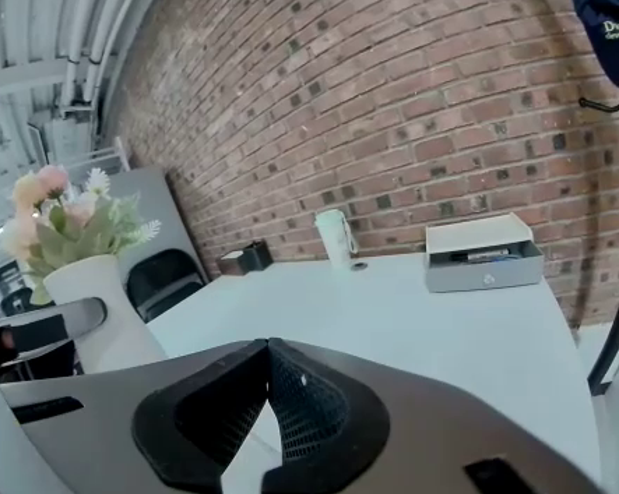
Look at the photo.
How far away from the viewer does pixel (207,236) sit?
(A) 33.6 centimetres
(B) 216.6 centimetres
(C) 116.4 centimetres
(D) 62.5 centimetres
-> C
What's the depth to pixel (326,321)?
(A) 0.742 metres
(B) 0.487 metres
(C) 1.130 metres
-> B
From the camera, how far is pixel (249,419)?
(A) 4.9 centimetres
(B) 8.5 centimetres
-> B
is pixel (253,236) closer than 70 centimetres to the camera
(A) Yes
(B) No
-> B
